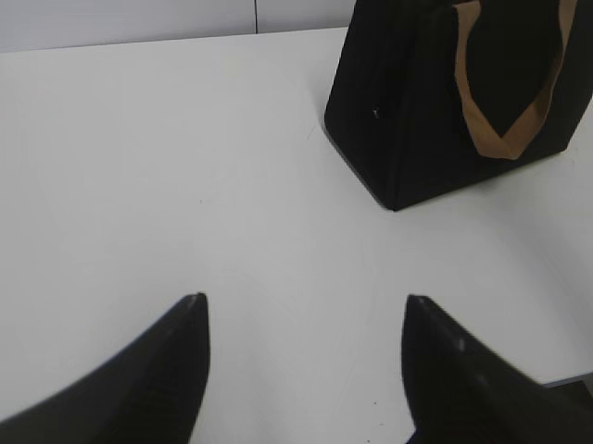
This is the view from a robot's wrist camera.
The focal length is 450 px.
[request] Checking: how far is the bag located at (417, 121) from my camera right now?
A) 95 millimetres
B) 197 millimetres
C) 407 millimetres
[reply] C
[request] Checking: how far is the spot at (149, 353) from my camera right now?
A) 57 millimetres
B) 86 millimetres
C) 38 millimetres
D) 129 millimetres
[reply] B
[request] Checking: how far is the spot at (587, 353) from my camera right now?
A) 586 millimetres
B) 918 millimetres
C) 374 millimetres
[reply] C
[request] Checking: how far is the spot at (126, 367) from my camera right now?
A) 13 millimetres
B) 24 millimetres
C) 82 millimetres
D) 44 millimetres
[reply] C
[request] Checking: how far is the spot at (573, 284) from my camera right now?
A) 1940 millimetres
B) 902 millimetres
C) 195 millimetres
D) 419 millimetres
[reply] D
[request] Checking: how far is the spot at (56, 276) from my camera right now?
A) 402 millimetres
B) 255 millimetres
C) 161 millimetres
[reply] A
